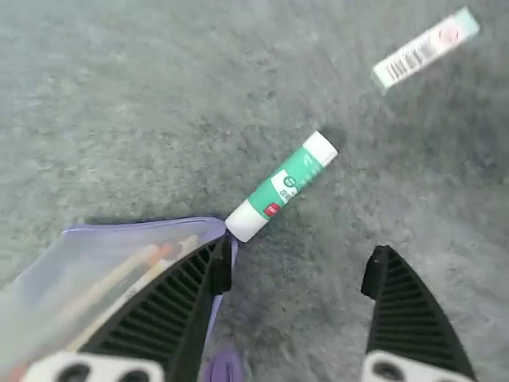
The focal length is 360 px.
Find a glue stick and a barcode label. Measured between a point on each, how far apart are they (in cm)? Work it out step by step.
Glue stick: pixel (308, 161), depth ≈ 22.3 cm
Barcode label: pixel (453, 31), depth ≈ 22.3 cm
Difference in the image plane ≈ 12.1 cm
Depth difference = 22.3 − 22.3 = 0.0 cm
Total distance = √(difference in the image plane² + depth difference²) = √(12.1² + 0.0²) = 12.1 cm
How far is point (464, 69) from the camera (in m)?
0.219
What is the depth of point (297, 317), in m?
0.231
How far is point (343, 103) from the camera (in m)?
0.237
